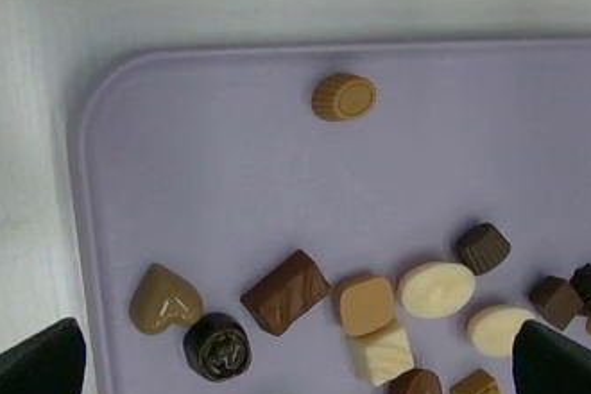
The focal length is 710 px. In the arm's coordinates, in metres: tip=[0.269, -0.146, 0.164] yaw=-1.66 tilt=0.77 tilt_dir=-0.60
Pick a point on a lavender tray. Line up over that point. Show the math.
Lavender tray: pixel (205, 158)
Going straight down, the gripper lands at: (141, 221)
Error right in the picture ≈ 0.026 m
Error up in the picture ≈ 0.024 m
Picture right, in the arm's axes = (cos(yaw), sin(yaw)) = (cos(-1.66), sin(-1.66)) = (-0.089, -0.996)
Picture up, in the arm's axes = (-sin(yaw), cos(yaw)) = (0.996, -0.089)
Move = error right × picture right + error up × picture up = 0.026 × (-0.089, -0.996) + 0.024 × (0.996, -0.089) = (0.022, -0.028) m
Target = tip + move = (0.269, -0.146) + (0.022, -0.028) = (0.291, -0.174) m
Distance to move = √(0.022² + (-0.028)²) = 0.036 m
Lined up to begin with (within 0.02 m)? 0.036 ≥ 0.02, so no
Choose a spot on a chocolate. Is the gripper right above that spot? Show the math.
Chocolate: pixel (285, 291)
Going straight down, the gripper lands at: (141, 221)
Error right in the picture ≈ 0.056 m
Error up in the picture ≈ -0.032 m
Picture right, in the arm's axes = (cos(yaw), sin(yaw)) = (cos(-1.66), sin(-1.66)) = (-0.089, -0.996)
Picture up, in the arm's axes = (-sin(yaw), cos(yaw)) = (0.996, -0.089)
Move = error right × picture right + error up × picture up = 0.056 × (-0.089, -0.996) + (-0.032) × (0.996, -0.089) = (-0.037, -0.053) m
Target = tip + move = (0.269, -0.146) + (-0.037, -0.053) = (0.232, -0.199) m
Distance to move = √((-0.037)² + (-0.053)²) = 0.065 m
Lined up (within 0.02 m)? 0.065 ≥ 0.02, so no
